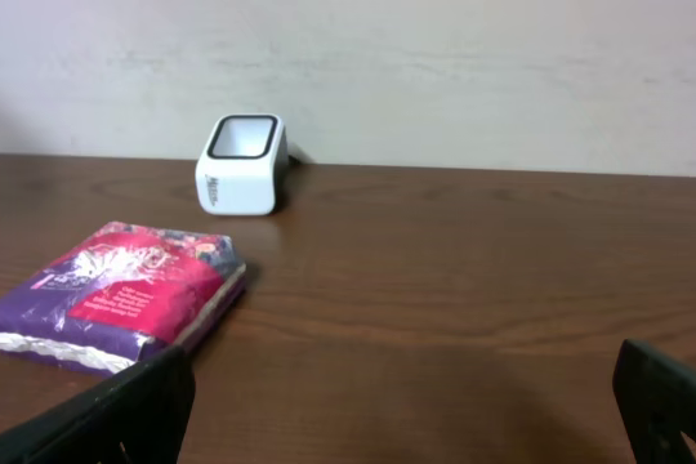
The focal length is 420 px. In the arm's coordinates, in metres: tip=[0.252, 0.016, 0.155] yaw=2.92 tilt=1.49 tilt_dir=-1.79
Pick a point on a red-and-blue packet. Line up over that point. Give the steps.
Red-and-blue packet: at (138, 290)
Where the gripper would land: below the picture
Offset right in the picture ≈ -0.177 m
Offset up in the picture ≈ 0.157 m
Picture right, in the arm's axes = (cos(yaw), sin(yaw)) = (cos(2.92), sin(2.92)) = (-0.976, 0.220)
Picture up, in the arm's axes = (-sin(yaw), cos(yaw)) = (-0.220, -0.976)
Move = offset right · picture right + offset up · picture up = -0.177 · (-0.976, 0.220) + 0.157 · (-0.220, -0.976) = (0.138, -0.192) m
Target = tip + move = (0.252, 0.016) + (0.138, -0.192) = (0.390, -0.176) m
Distance to move = √(0.138² + (-0.192)²) = 0.236 m
Lined up to begin with (within 0.02 m)? 0.236 ≥ 0.02, so no
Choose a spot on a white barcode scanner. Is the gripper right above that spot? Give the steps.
White barcode scanner: at (244, 156)
Where the gripper would land: below the picture
Offset right in the picture ≈ -0.175 m
Offset up in the picture ≈ 0.379 m
Picture right, in the arm's axes = (cos(yaw), sin(yaw)) = (cos(2.92), sin(2.92)) = (-0.976, 0.220)
Picture up, in the arm's axes = (-sin(yaw), cos(yaw)) = (-0.220, -0.976)
Move = offset right · picture right + offset up · picture up = -0.175 · (-0.976, 0.220) + 0.379 · (-0.220, -0.976) = (0.087, -0.408) m
Target = tip + move = (0.252, 0.016) + (0.087, -0.408) = (0.339, -0.392) m
Distance to move = √(0.087² + (-0.408)²) = 0.417 m
Lined up (within 0.02 m)? 0.417 ≥ 0.02, so no
